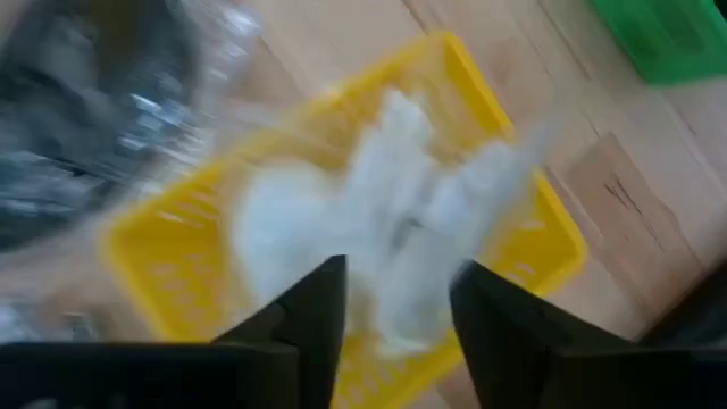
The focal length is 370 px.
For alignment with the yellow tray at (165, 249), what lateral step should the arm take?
left: 3.3 inches
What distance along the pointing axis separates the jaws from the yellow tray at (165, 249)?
1.0 inches
